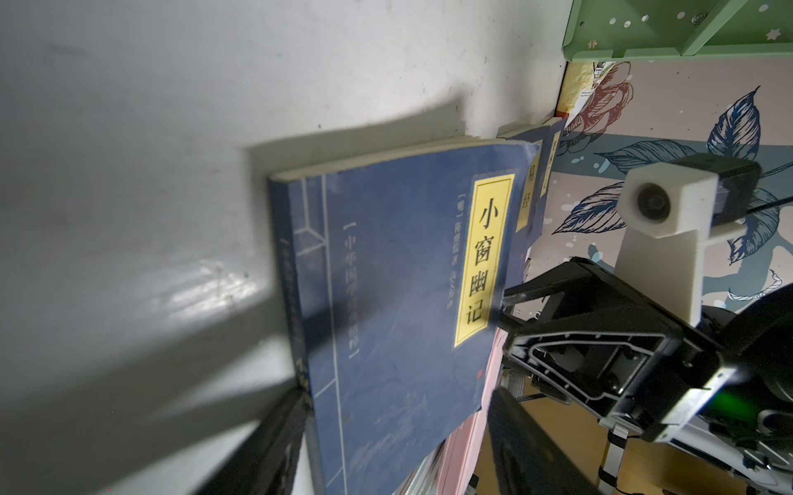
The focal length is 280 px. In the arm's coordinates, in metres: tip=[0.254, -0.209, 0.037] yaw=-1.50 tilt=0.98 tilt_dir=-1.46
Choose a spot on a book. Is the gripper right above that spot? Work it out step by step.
Book: pixel (385, 308)
Where the gripper would land: (354, 378)
Error right in the picture ~ 0.015 m
Error up in the picture ~ 0.020 m
Picture right, in the arm's axes = (cos(yaw), sin(yaw)) = (cos(-1.50), sin(-1.50)) = (0.071, -0.997)
Picture up, in the arm's axes = (-sin(yaw), cos(yaw)) = (0.997, 0.071)
Move = error right * picture right + error up * picture up = 0.015 * (0.071, -0.997) + 0.020 * (0.997, 0.071) = (0.021, -0.014) m
Goal = tip + move = (0.254, -0.209) + (0.021, -0.014) = (0.275, -0.223) m
Length of the move = sqrt(0.021**2 + (-0.014)**2) = 0.025 m
Lined up (within 0.02 m)? 0.025 >= 0.02, so no
